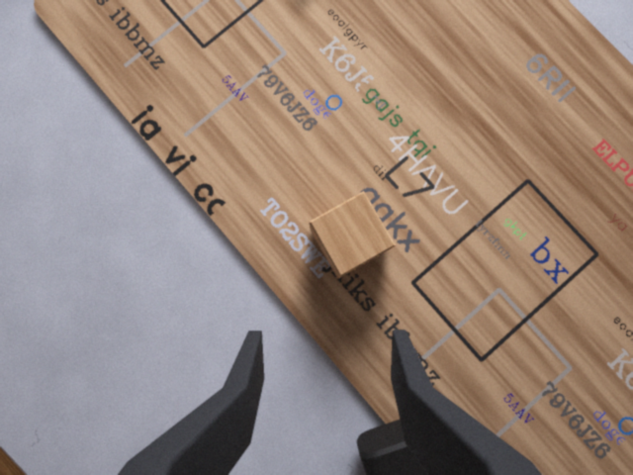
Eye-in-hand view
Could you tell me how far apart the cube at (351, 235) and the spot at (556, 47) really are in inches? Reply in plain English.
Just about 5.6 inches.

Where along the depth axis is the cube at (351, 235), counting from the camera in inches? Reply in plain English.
It's about 7.8 inches away.

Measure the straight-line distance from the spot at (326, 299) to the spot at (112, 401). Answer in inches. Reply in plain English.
Straight line: 4.3 inches.

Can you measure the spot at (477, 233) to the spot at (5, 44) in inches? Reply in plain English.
Estimated: 9.8 inches.

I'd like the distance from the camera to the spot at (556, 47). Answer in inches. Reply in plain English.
Around 9.2 inches.

